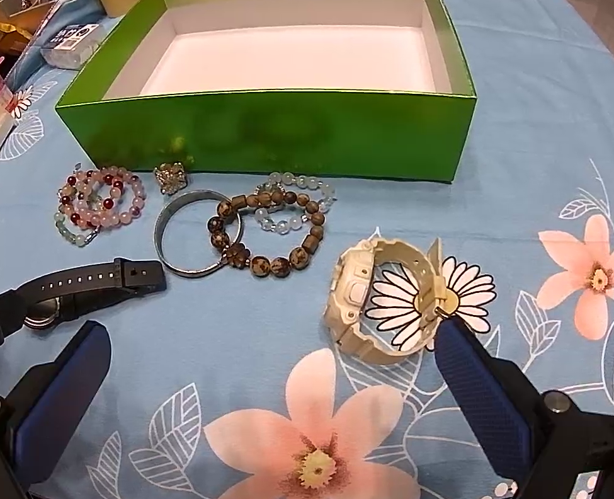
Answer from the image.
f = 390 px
[INFO] the surface at (38, 401) compared to the surface at (437, 94), nearer: The surface at (38, 401).
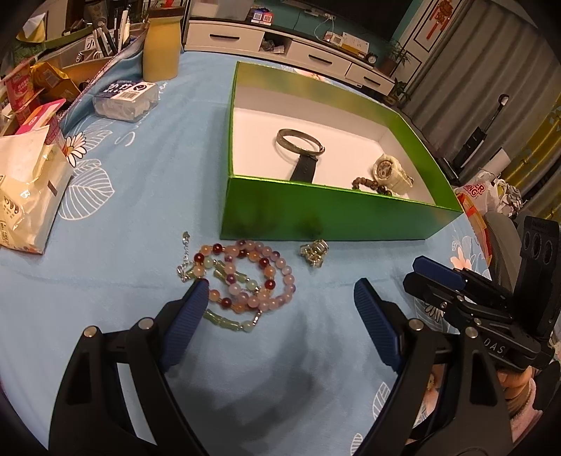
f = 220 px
[INFO] the surface at (177, 187) compared to the surface at (205, 44), nearer: The surface at (177, 187).
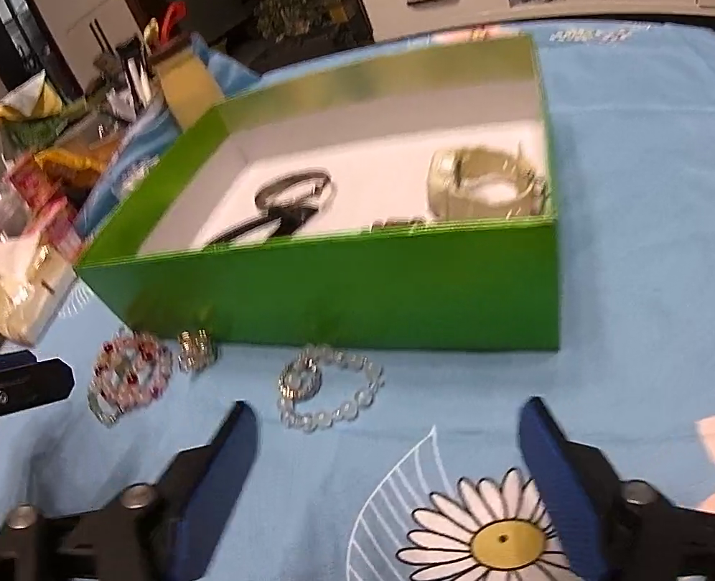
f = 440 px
[INFO] the surface at (604, 11) compared to the surface at (364, 480), nearer: The surface at (364, 480).
